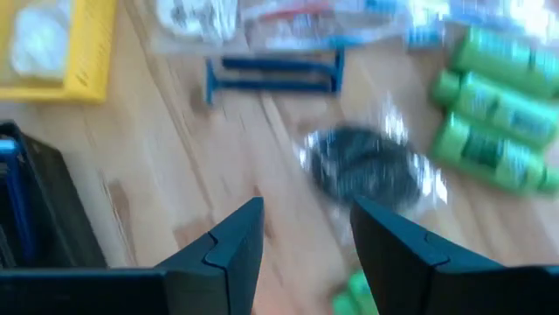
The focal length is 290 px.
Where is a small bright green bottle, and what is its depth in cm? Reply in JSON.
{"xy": [522, 117], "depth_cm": 21.5}
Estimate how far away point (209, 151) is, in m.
0.261
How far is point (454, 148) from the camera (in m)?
0.218
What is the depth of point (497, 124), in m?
0.217
